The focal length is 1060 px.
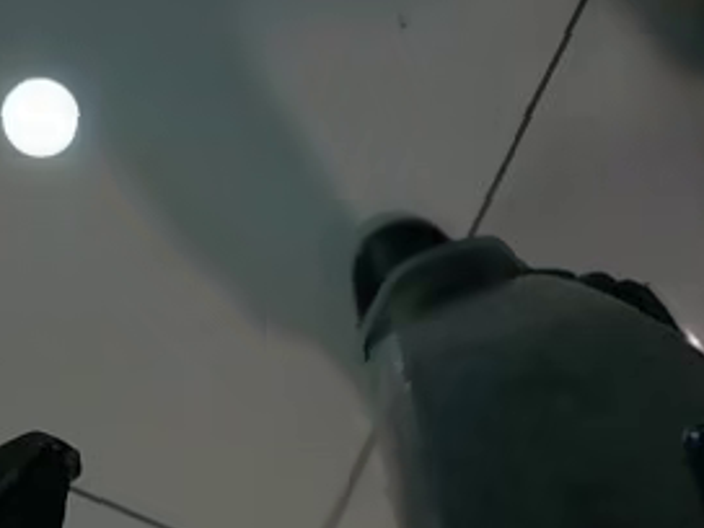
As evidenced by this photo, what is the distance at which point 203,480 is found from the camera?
0.62 m

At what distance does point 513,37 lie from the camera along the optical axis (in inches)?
22.47

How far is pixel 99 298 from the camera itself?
1.936 ft

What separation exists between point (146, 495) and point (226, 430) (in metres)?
0.06

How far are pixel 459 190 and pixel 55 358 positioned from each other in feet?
0.81

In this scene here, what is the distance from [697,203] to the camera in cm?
59.3

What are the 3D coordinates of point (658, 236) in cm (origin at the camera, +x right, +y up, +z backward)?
(16.7, 1.4, -59.5)

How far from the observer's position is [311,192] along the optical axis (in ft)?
1.92

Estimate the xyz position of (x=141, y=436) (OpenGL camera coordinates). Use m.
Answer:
(-0.124, -0.101, -0.609)

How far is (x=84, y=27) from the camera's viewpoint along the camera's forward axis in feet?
1.82

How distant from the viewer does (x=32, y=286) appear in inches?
23.08

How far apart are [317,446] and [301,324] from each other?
7.6 cm

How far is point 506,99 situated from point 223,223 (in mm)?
166

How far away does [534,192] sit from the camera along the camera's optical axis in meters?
0.58

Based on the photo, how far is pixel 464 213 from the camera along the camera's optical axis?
58.7cm

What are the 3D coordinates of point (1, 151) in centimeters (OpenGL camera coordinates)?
(-19.2, 6.2, -56.8)
